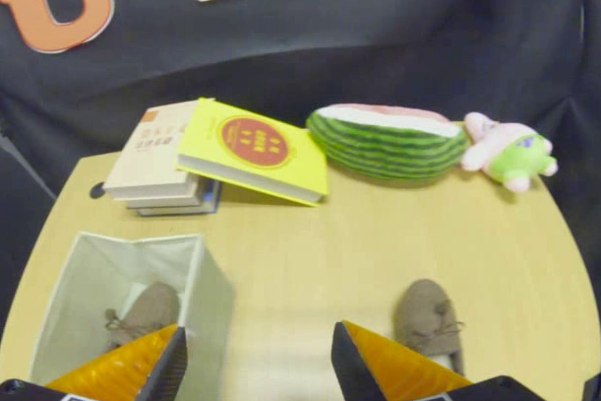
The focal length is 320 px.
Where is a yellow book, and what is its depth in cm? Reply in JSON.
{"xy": [256, 150], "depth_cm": 54.5}
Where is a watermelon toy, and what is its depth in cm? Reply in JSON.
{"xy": [388, 141], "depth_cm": 47.8}
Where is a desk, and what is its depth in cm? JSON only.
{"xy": [307, 256], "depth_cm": 49.8}
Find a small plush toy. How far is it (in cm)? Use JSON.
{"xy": [509, 153], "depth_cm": 44.8}
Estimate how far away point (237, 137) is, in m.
0.55
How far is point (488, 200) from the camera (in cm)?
50.4
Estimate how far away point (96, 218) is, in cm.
65.3
